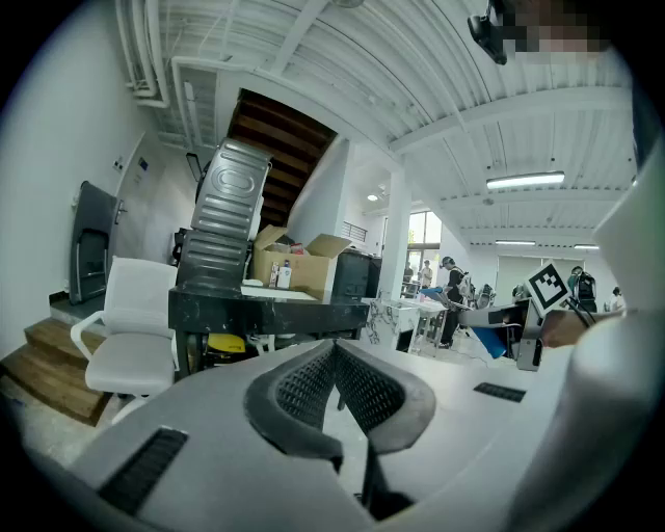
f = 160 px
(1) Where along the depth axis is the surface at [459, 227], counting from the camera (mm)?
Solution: 4248
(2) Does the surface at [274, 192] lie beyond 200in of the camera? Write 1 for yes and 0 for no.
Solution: 0
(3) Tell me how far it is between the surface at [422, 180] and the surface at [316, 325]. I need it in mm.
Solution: 3185
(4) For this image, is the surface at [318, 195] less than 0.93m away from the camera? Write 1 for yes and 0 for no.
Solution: 0
